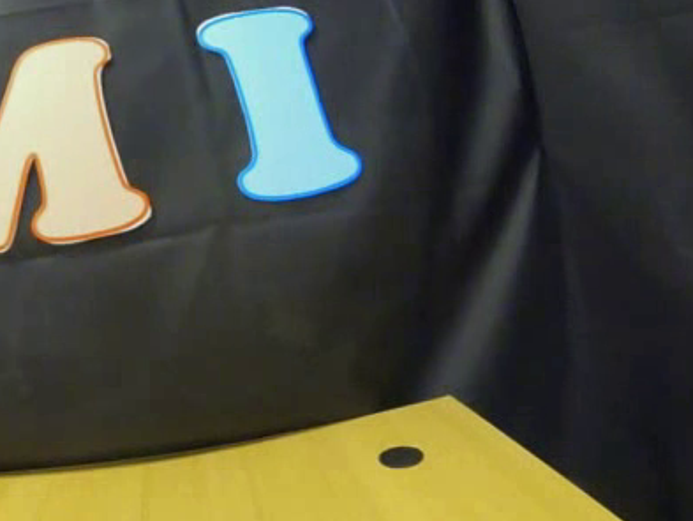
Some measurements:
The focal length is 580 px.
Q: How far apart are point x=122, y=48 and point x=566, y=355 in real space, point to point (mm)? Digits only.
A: 905
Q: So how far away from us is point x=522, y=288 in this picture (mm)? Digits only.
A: 925
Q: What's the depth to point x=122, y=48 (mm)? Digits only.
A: 673
